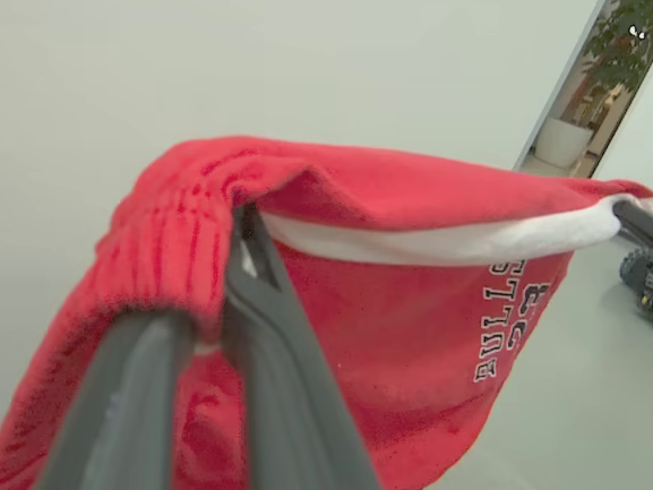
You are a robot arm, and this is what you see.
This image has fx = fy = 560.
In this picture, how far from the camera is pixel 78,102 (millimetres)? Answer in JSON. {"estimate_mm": 434}
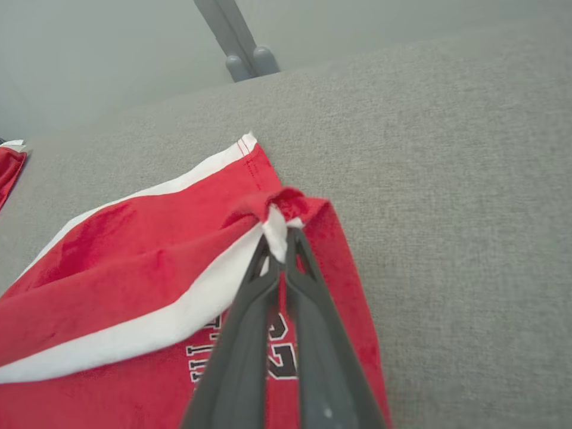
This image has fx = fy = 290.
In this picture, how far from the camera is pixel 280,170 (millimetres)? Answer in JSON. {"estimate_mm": 232}
